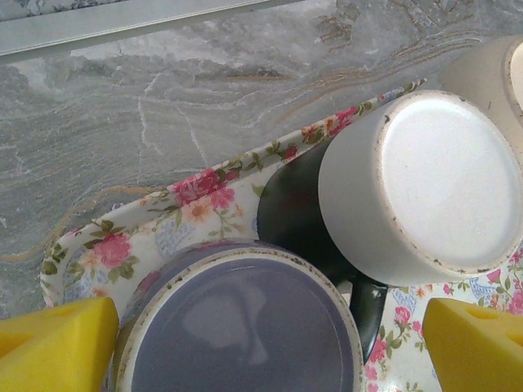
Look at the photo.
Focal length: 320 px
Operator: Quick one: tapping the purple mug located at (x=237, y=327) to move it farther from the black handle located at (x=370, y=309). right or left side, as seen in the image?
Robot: Right
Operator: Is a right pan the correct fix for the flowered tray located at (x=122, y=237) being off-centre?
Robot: No
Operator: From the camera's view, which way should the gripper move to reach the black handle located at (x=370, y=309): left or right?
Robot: Right
